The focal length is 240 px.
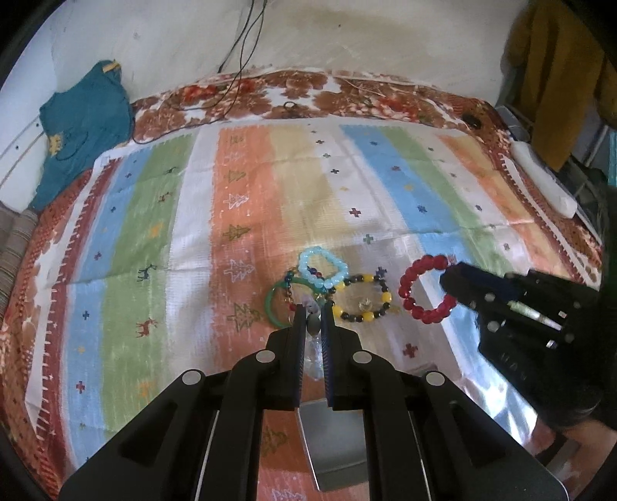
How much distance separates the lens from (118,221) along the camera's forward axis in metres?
0.33

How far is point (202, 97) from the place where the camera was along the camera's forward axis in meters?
0.60

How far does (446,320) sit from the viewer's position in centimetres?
28.6

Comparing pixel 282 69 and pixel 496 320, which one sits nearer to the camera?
pixel 496 320

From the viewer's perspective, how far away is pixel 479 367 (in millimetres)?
242

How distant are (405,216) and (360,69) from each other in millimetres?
735

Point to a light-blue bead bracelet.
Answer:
(323, 268)

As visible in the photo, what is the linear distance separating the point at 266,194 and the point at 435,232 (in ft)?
0.99

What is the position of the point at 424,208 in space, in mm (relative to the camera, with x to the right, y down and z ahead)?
(214, -88, 411)

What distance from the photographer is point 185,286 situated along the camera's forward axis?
0.28 meters

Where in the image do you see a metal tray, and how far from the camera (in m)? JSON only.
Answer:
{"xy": [332, 443], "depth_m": 0.193}

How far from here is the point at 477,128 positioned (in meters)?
0.70

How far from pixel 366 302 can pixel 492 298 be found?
0.19 meters

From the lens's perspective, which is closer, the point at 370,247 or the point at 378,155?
the point at 370,247

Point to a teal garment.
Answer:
[81,127]

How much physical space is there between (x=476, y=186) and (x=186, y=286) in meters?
0.68

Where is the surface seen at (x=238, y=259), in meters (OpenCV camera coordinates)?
(-0.103, 0.008, 0.317)

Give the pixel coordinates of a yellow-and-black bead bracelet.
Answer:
[364,297]

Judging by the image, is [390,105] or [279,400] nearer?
[279,400]

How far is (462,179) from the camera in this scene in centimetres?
50.0

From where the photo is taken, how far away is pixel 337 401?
6.2 centimetres
